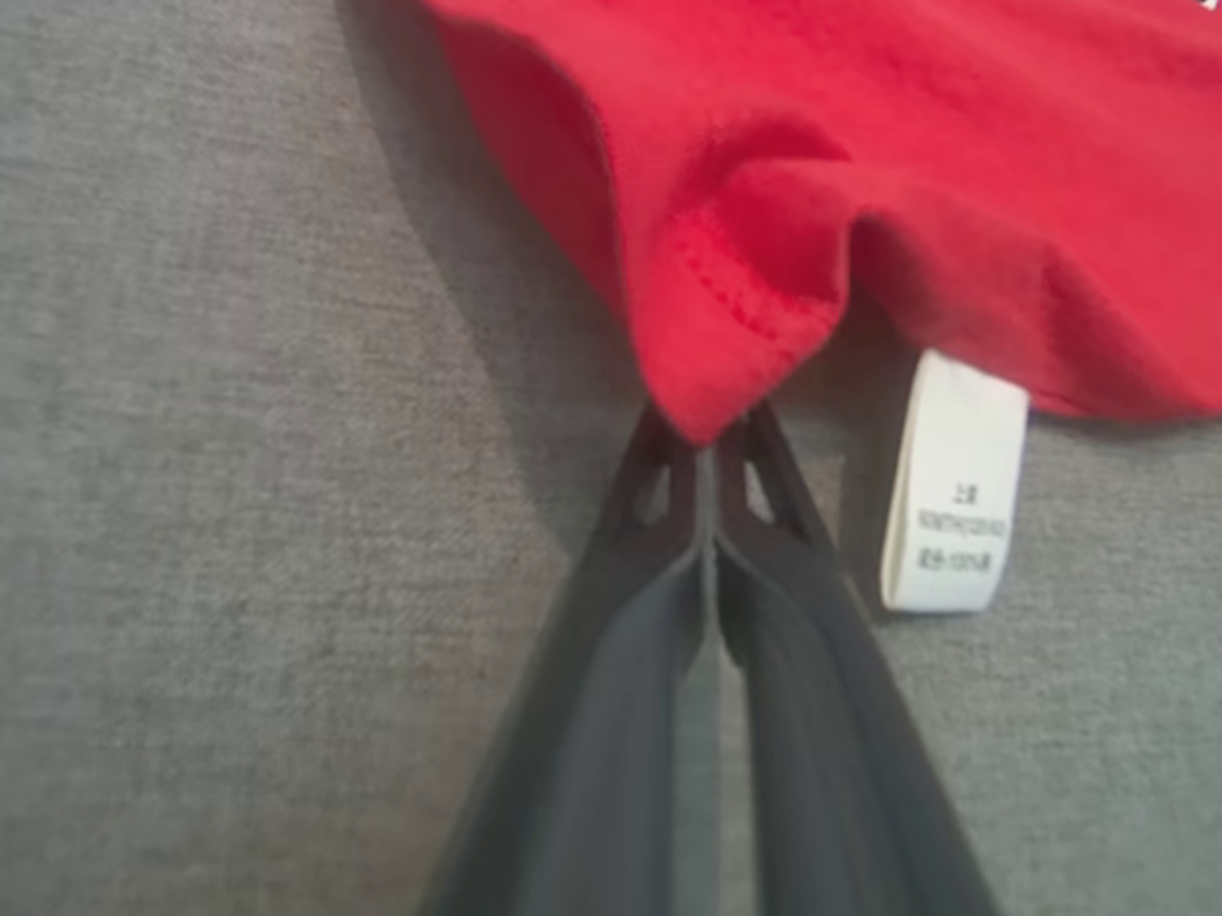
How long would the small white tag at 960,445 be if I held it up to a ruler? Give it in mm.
about 34 mm
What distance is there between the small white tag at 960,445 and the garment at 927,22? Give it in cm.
about 8.8 cm
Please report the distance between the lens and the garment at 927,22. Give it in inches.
about 6.5 in
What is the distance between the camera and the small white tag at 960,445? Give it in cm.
about 11.9 cm
